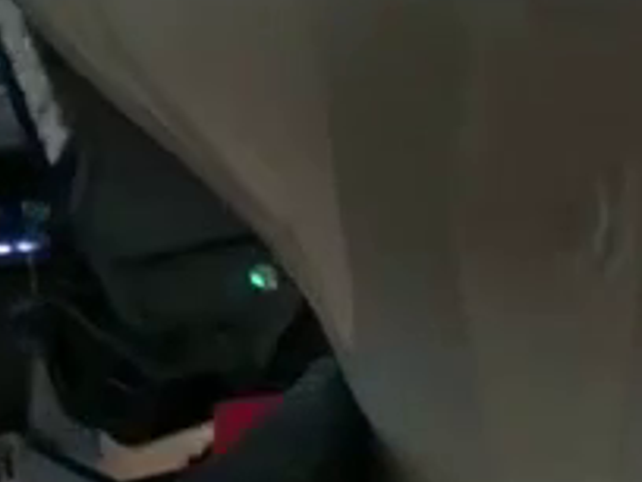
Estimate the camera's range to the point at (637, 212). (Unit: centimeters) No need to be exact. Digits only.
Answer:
7
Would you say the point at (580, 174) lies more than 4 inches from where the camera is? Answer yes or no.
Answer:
No
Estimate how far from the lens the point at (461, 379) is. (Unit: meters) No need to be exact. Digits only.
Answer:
0.08
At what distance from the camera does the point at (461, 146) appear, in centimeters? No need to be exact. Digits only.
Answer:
6
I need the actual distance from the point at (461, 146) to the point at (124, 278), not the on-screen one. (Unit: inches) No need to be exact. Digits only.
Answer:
10
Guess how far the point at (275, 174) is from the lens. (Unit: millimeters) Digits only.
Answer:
73
